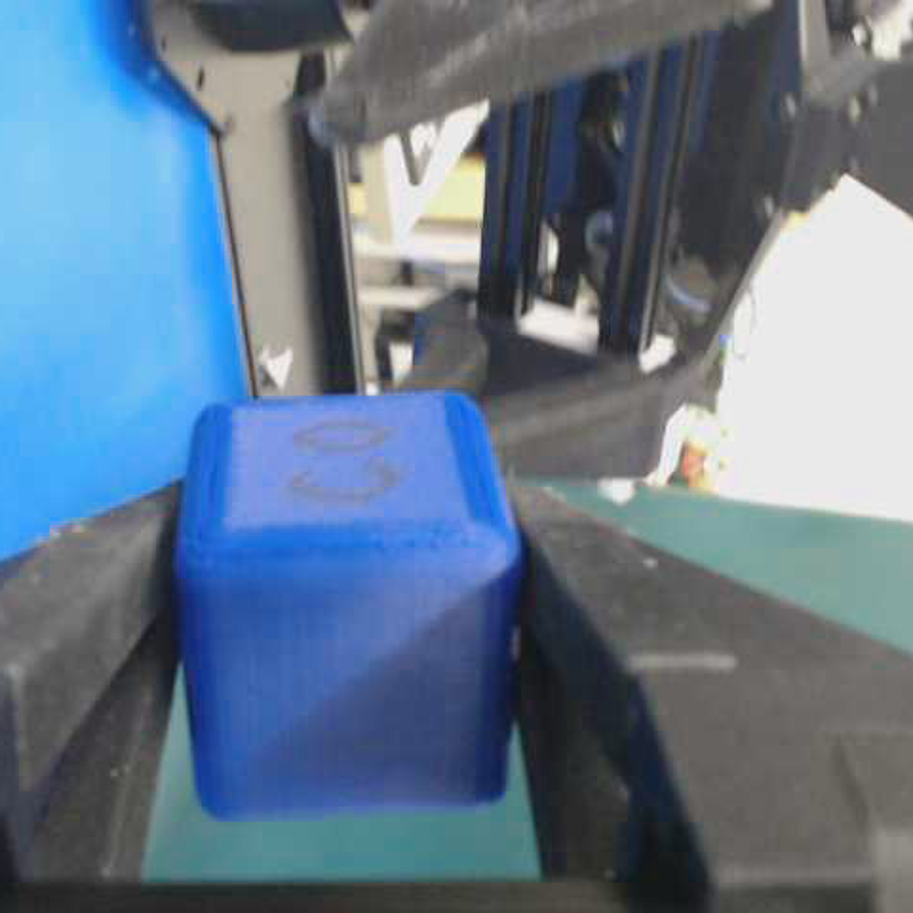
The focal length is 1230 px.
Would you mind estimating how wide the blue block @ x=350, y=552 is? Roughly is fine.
3 cm.
